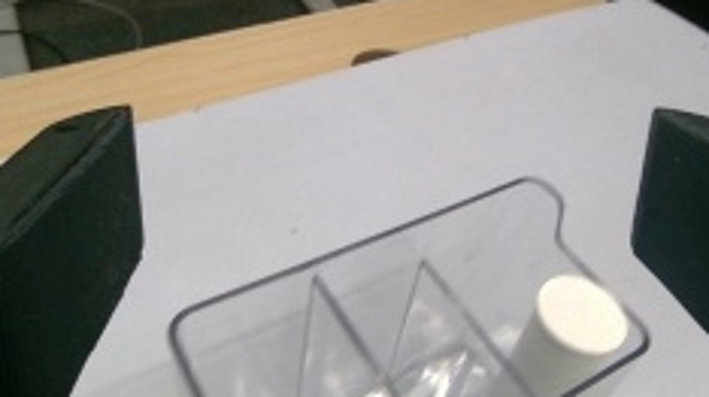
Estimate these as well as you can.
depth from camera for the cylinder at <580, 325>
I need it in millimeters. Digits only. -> 192
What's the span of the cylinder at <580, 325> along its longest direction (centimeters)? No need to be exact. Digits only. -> 4
